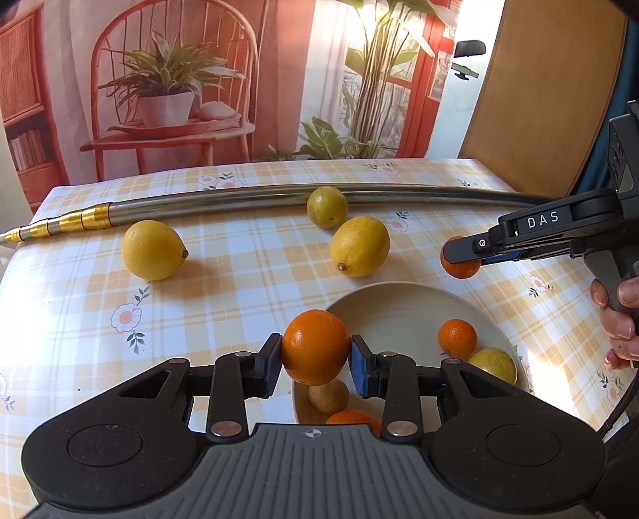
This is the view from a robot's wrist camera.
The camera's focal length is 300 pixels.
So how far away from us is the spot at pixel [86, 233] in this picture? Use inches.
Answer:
Somewhere near 11.4 in.
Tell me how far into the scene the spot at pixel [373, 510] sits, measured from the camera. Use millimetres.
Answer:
Around 37 mm.
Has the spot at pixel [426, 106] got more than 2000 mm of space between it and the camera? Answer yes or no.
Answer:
no
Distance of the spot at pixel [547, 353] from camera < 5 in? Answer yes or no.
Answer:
no
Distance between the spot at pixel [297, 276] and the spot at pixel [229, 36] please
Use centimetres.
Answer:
roughly 57.7 cm
